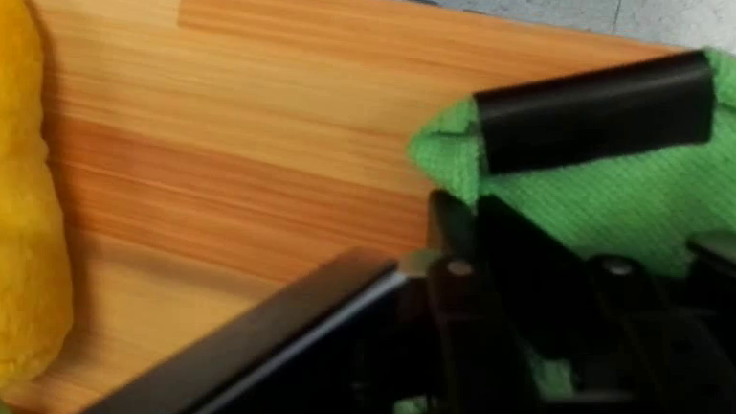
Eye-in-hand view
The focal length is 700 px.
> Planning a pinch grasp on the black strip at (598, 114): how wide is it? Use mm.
21 millimetres.
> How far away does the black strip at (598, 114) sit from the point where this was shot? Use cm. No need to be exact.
16 centimetres.
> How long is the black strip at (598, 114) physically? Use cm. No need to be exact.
5 centimetres.
